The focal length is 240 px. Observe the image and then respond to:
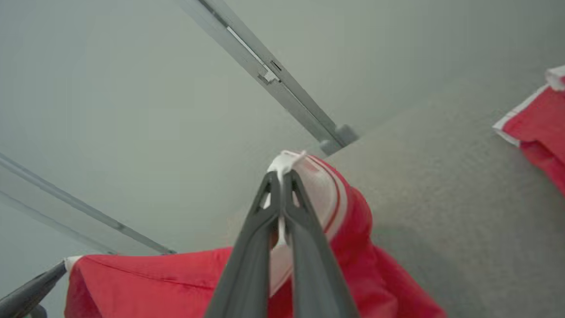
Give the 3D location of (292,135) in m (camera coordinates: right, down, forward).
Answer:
(0.030, -0.068, 0.689)

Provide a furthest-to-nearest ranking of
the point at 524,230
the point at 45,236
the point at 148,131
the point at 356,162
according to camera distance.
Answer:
the point at 45,236, the point at 148,131, the point at 356,162, the point at 524,230

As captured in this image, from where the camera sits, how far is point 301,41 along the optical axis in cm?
55.0

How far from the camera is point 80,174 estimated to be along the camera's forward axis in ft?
2.922

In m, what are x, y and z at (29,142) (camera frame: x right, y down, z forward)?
(-0.943, -0.062, 0.817)

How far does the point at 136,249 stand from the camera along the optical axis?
105.8cm

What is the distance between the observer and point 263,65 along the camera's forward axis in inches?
23.10

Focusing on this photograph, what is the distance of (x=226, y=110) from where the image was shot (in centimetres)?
66.1

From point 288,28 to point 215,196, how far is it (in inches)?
24.31

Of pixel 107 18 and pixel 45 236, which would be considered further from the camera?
pixel 45 236

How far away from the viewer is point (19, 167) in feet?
2.852

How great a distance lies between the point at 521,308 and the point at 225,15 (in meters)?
0.629

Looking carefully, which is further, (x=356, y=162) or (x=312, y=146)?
(x=312, y=146)

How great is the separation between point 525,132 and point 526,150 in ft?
0.081

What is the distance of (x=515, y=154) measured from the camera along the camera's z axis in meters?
0.199

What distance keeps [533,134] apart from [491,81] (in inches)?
5.33

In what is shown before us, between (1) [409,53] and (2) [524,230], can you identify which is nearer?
(2) [524,230]

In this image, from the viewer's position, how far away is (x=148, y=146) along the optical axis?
2.537ft

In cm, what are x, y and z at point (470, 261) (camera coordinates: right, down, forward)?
(13.5, 7.4, 17.4)

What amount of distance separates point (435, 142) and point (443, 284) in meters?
0.157

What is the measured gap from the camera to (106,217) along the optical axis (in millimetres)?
1037

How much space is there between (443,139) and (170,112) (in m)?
0.664

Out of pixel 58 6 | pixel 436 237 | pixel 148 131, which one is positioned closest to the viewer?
pixel 436 237
